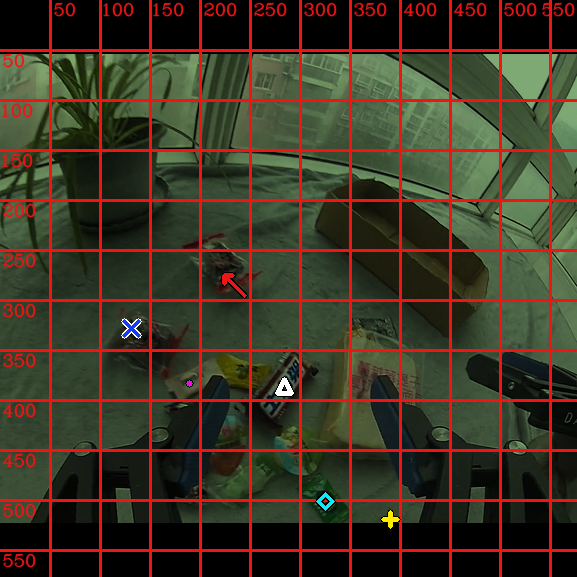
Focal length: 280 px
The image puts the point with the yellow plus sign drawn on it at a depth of sixteen centimetres.
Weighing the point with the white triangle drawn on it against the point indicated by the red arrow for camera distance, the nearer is the point with the white triangle drawn on it.
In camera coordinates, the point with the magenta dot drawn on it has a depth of twenty centimetres.
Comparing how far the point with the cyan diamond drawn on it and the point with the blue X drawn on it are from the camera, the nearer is the point with the cyan diamond drawn on it.
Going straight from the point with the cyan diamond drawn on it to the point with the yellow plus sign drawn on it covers seven centimetres.
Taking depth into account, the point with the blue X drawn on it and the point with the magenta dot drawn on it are six centimetres apart.
